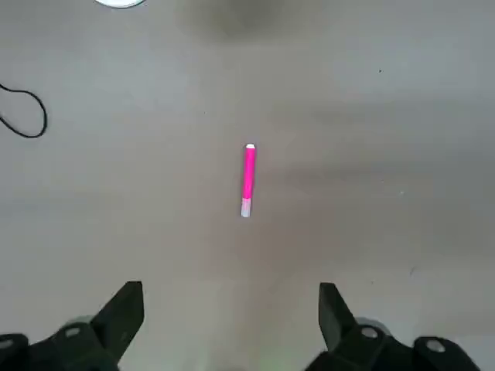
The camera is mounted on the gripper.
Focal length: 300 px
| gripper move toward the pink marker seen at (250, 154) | right 0.4 centimetres, then up 6.5 centimetres, then forward 37.6 centimetres |
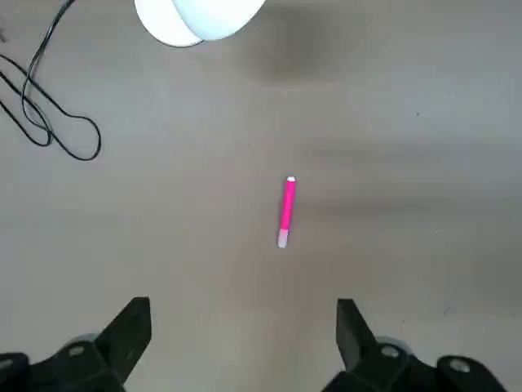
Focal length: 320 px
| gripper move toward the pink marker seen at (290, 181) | right 5.2 centimetres, then up 3.1 centimetres, then forward 42.3 centimetres |
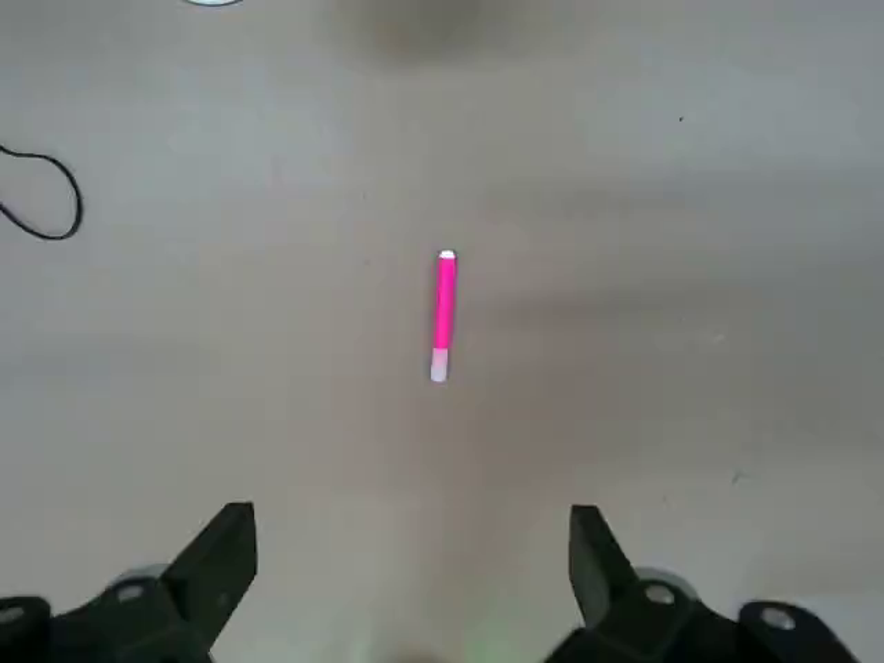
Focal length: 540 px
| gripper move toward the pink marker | right 0.4 centimetres, then up 6.4 centimetres, then forward 37.7 centimetres |
